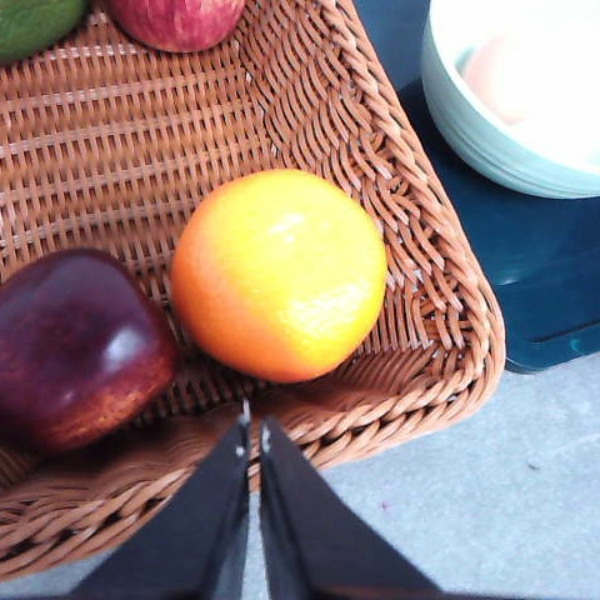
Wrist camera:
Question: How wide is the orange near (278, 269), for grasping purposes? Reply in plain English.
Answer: 72 millimetres, roughly.

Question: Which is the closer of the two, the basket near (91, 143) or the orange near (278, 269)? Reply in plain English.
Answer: The orange is nearer the lens.

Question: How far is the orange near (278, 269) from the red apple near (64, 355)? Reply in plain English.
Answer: Best guess: 69 millimetres.

